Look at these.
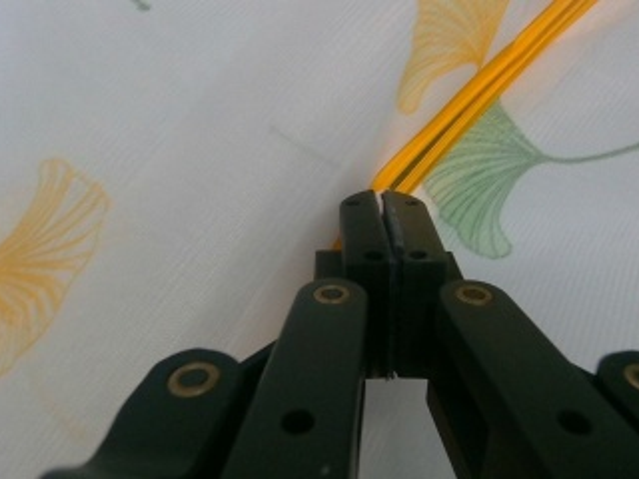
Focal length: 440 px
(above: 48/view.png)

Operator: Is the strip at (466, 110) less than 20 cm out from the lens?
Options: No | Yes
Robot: Yes
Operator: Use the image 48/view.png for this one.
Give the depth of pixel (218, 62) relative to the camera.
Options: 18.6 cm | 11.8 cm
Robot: 11.8 cm
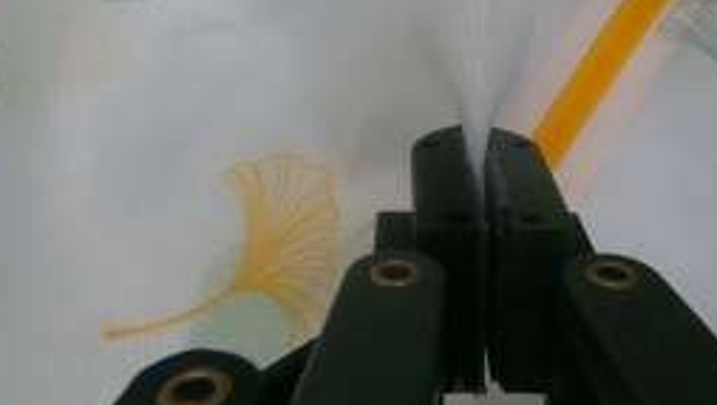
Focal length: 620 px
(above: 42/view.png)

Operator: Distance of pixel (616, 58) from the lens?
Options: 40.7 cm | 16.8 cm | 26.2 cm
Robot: 16.8 cm
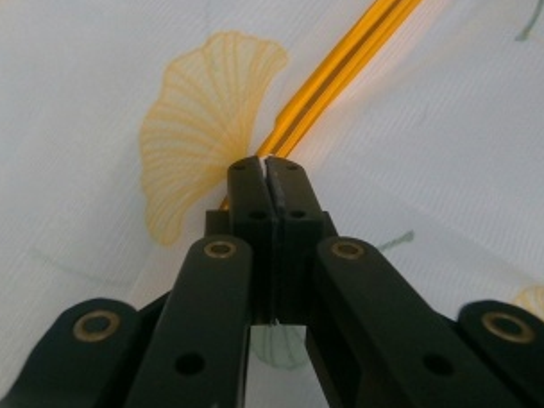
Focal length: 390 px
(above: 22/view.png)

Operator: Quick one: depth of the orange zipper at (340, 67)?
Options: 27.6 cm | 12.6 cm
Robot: 12.6 cm
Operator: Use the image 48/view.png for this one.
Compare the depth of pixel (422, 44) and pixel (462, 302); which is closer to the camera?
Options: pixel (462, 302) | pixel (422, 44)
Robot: pixel (462, 302)
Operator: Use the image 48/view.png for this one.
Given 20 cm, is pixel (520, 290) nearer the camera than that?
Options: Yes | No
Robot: Yes
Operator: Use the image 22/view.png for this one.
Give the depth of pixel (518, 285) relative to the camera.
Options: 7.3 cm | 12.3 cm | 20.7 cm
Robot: 12.3 cm
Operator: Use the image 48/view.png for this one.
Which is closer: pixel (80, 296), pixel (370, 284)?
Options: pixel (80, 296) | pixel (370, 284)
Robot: pixel (370, 284)
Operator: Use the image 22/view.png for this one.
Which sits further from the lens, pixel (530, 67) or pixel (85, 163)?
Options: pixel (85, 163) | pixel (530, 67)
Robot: pixel (530, 67)
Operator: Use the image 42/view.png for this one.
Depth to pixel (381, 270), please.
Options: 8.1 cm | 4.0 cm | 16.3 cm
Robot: 8.1 cm
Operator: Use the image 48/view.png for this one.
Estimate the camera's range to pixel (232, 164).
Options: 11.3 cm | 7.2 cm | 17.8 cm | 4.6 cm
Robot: 11.3 cm
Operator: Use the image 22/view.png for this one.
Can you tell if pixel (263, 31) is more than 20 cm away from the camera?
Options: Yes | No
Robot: No
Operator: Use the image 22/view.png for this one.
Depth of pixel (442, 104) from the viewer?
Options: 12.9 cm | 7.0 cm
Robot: 12.9 cm
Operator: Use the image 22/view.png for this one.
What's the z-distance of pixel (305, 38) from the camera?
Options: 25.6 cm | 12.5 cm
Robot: 12.5 cm
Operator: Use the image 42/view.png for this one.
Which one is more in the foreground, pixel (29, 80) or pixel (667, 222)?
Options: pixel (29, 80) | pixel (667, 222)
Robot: pixel (667, 222)
